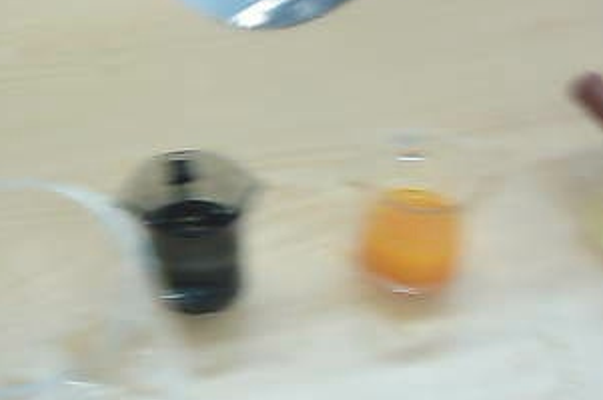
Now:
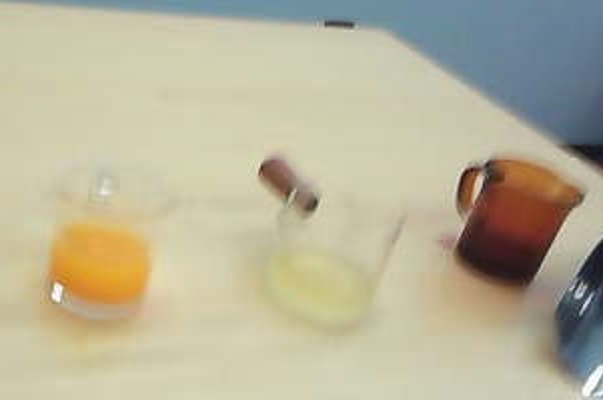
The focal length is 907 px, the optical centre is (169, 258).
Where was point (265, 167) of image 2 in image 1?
[579, 89]
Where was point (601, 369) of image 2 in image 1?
out of view
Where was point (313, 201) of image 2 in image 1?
out of view
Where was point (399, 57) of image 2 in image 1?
out of view
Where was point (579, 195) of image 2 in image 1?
out of view
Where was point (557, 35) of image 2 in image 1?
out of view
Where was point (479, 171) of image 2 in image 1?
out of view
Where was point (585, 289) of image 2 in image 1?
out of view
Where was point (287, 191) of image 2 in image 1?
out of view
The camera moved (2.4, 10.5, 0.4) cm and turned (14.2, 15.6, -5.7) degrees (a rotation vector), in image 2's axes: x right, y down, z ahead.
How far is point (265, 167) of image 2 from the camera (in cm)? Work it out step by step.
Match in image 1: (579, 89)
Lens distortion: small
With the camera's turn undone = (579, 89) rotated by (-14.2, -15.6, 5.7) degrees = (308, 347)
Parallax in y = 347 − 167 = 180 px
Pixels from centre = 347 − 258 = 89 px
Depth = (focal length × move down − pixels from centre × move ahead) / parallax = (907 × 10.5 − 89 × 0.4) / 180 = (9523.5 − 35.6) / 180 = 9487.9 / 180 = 52.7 cm
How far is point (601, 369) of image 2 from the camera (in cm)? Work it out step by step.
Match in image 1: out of view, so can't triangulate
Depth ≈ 47.9 cm
